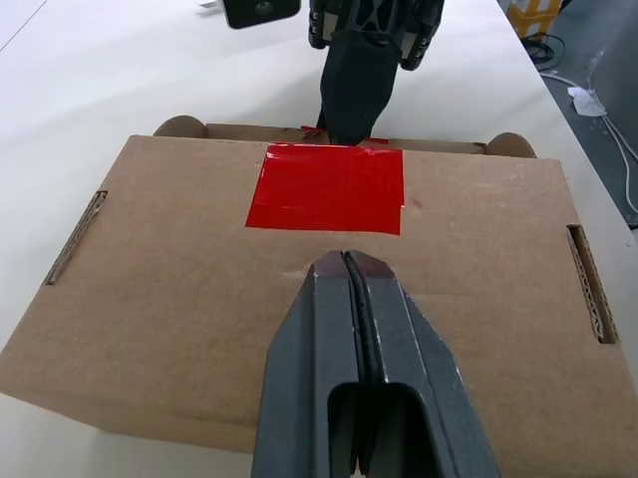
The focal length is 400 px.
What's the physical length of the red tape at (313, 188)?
46 mm
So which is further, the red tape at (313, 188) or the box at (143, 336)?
the red tape
